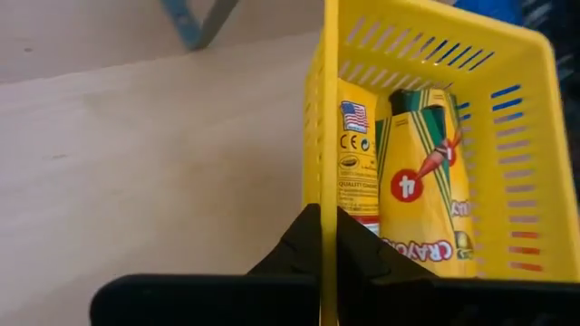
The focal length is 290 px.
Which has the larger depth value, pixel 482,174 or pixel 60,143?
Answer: Pixel 482,174, it's more distant.
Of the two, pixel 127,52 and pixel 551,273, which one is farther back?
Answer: Pixel 127,52 is deeper.
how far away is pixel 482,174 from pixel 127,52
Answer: Around 9.1 in, point to point.
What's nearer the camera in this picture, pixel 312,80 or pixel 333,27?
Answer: Pixel 333,27 is in front.
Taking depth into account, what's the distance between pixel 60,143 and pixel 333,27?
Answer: That's roughly 5.8 in.
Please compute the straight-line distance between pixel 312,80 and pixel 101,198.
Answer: I'd say 5.0 in.
